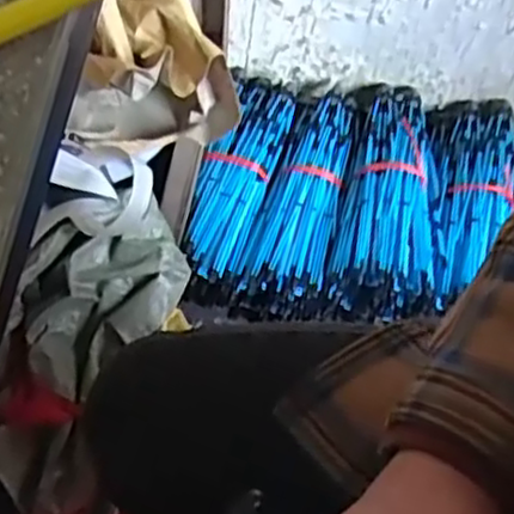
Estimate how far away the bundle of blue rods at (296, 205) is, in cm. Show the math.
Edges: (329, 94), (274, 314)
True span: about 29.8 cm
Apparent span = sqrt((329 - 274)^2 + (314 - 94)^2) = 227 px
Focal length: about 810 px
Distance = focal length * true span / apparent span = 810 * 29.8 / 227 = 106.3 cm
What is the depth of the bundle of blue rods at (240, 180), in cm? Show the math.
Edges: (269, 83), (190, 300)
True span: about 30.8 cm
Apparent span = sqrt((269 - 190)^2 + (300 - 83)^2) = 231 px
Distance = focal length * true span / apparent span = 810 * 30.8 / 231 = 108.0 cm
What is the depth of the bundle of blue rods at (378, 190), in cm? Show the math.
Edges: (380, 91), (378, 320)
True span: about 29.5 cm
Apparent span = sqrt((380 - 378)^2 + (320 - 91)^2) = 229 px
Distance = focal length * true span / apparent span = 810 * 29.5 / 229 = 104.3 cm
